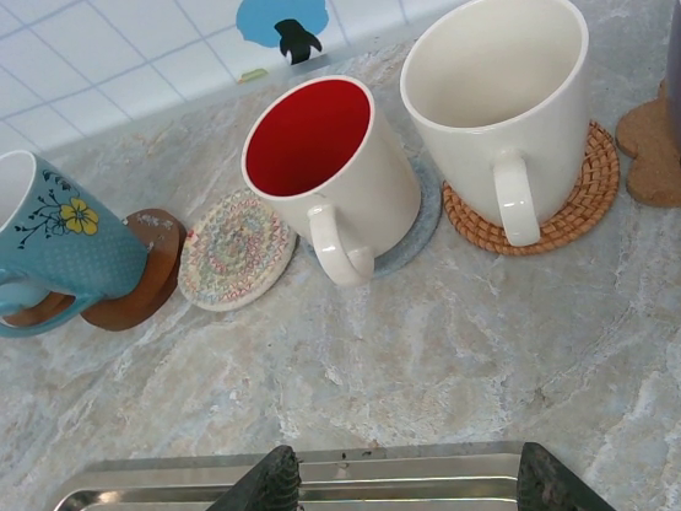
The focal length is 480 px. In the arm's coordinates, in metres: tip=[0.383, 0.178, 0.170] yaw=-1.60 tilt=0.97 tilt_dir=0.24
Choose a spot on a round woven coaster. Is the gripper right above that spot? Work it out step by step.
Round woven coaster: pixel (595, 189)
Spot straight below the gripper: (528, 509)
Gap right in the image ≈ 0.059 m
Gap up in the image ≈ 0.168 m
Image right, in the arm's axes = (cos(yaw), sin(yaw)) = (cos(-1.60), sin(-1.60)) = (-0.029, -1.000)
Image up, in the arm's axes = (-sin(yaw), cos(yaw)) = (1.000, -0.029)
Move = gap right × image right + gap up × image up = 0.059 × (-0.029, -1.000) + 0.168 × (1.000, -0.029) = (0.166, -0.064) m
Goal = tip + move = (0.383, 0.178) + (0.166, -0.064) = (0.549, 0.114) m
Distance to move = √(0.166² + (-0.064)²) = 0.178 m
Lined up (within 0.02 m)? 0.178 ≥ 0.02, so no
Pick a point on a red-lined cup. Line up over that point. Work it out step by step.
Red-lined cup: pixel (325, 160)
Spot straight below the gripper: (528, 509)
Gap right in the image ≈ -0.099 m
Gap up in the image ≈ 0.209 m
Image right, in the arm's axes = (cos(yaw), sin(yaw)) = (cos(-1.60), sin(-1.60)) = (-0.029, -1.000)
Image up, in the arm's axes = (-sin(yaw), cos(yaw)) = (1.000, -0.029)
Move = gap right × image right + gap up × image up = -0.099 × (-0.029, -1.000) + 0.209 × (1.000, -0.029) = (0.212, 0.093) m
Goal = tip + move = (0.383, 0.178) + (0.212, 0.093) = (0.595, 0.271) m
Distance to move = √(0.212² + 0.093²) = 0.232 m
Lined up to begin with (within 0.02 m)? 0.232 ≥ 0.02, so no
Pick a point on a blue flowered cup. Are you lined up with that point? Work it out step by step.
Blue flowered cup: pixel (64, 245)
Spot straight below the gripper: (528, 509)
Gap right in the image ≈ -0.270 m
Gap up in the image ≈ 0.159 m
Image right, in the arm's axes = (cos(yaw), sin(yaw)) = (cos(-1.60), sin(-1.60)) = (-0.029, -1.000)
Image up, in the arm's axes = (-sin(yaw), cos(yaw)) = (1.000, -0.029)
Move = gap right × image right + gap up × image up = -0.270 × (-0.029, -1.000) + 0.159 × (1.000, -0.029) = (0.167, 0.265) m
Goal = tip + move = (0.383, 0.178) + (0.167, 0.265) = (0.550, 0.443) m
Distance to move = √(0.167² + 0.265²) = 0.313 m
Lined up (within 0.02 m)? 0.313 ≥ 0.02, so no
